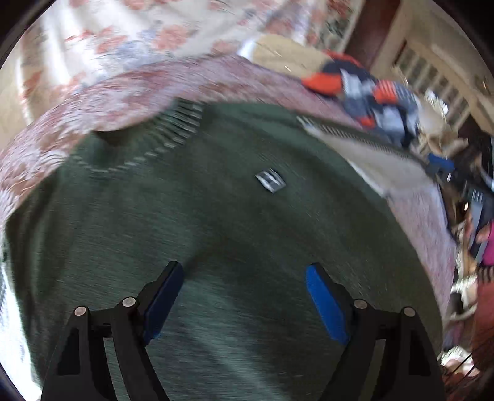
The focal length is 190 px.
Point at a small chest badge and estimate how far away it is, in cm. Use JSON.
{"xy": [270, 180], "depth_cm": 16.8}
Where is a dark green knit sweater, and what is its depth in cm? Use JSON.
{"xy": [216, 216], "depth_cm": 14.5}
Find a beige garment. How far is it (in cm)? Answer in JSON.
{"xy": [284, 52], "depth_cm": 30.0}
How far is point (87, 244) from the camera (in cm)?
11.2
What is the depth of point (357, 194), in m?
0.178
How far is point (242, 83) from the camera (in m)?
0.303
